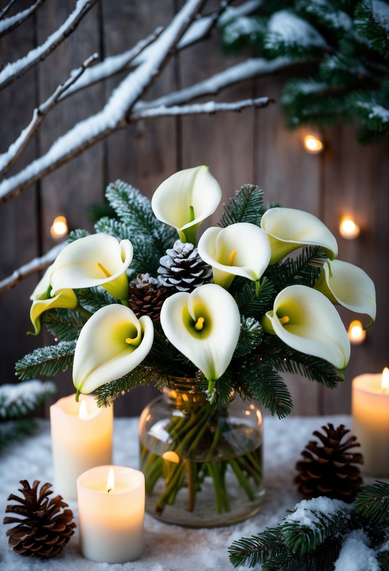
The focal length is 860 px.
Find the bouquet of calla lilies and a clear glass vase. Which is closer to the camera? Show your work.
Bouquet of calla lilies: pixel (193, 309), depth ≈ 82.1 cm
Clear glass vase: pixel (201, 458), depth ≈ 93.1 cm
Compare the depths: 82.1 < 93.1
Closer to the camera: bouquet of calla lilies
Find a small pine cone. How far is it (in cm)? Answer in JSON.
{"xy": [330, 466], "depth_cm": 97.2}
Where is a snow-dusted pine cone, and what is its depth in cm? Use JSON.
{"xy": [38, 522], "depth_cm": 88.3}
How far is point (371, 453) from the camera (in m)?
1.050
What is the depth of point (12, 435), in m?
1.131
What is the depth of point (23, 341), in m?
1.264
